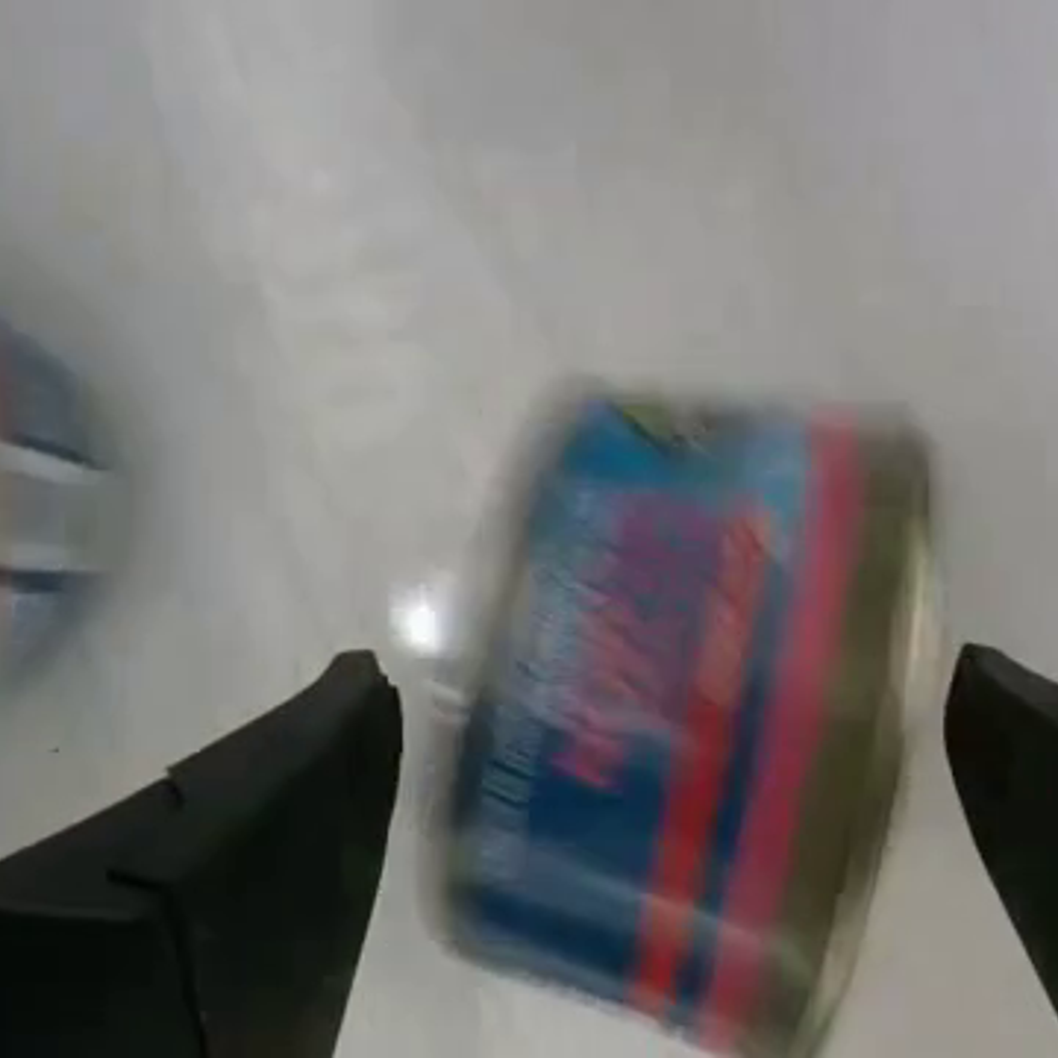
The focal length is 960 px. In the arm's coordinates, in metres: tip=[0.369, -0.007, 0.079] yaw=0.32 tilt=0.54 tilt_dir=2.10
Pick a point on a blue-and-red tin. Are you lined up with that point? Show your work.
Blue-and-red tin: pixel (680, 721)
Going straight down, the gripper lands at: (673, 705)
Error right in the image ≈ 0.002 m
Error up in the image ≈ -0.002 m
Image right, in the arm's axes = (cos(yaw), sin(yaw)) = (cos(0.32), sin(0.32)) = (0.949, 0.315)
Image up, in the arm's axes = (-sin(yaw), cos(yaw)) = (-0.315, 0.949)
Move = error right · image right + error up · image up = 0.002 · (0.949, 0.315) + (-0.002) · (-0.315, 0.949) = (0.003, -0.001) m
Target = tip + move = (0.369, -0.007) + (0.003, -0.001) = (0.372, -0.008) m
Distance to move = √(0.003² + (-0.001)²) = 0.003 m
Lined up (within 0.02 m)? 0.003 < 0.02, so yes
